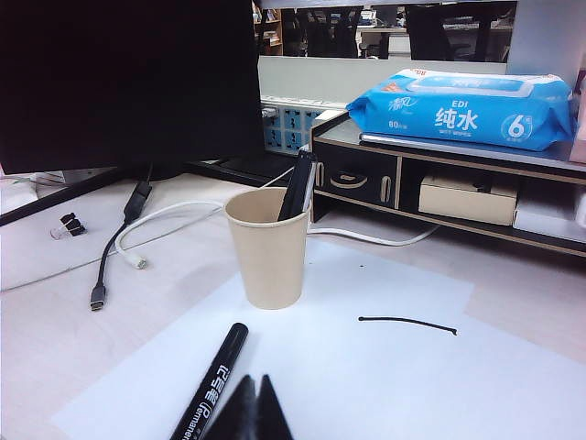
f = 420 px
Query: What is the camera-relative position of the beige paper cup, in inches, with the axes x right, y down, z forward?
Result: (-0.9, 0.8, 13.3)
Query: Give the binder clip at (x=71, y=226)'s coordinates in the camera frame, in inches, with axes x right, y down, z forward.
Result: (-10.8, 0.4, 20.0)
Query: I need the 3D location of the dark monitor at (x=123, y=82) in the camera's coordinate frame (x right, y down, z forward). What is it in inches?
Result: (-8.8, -6.8, 21.1)
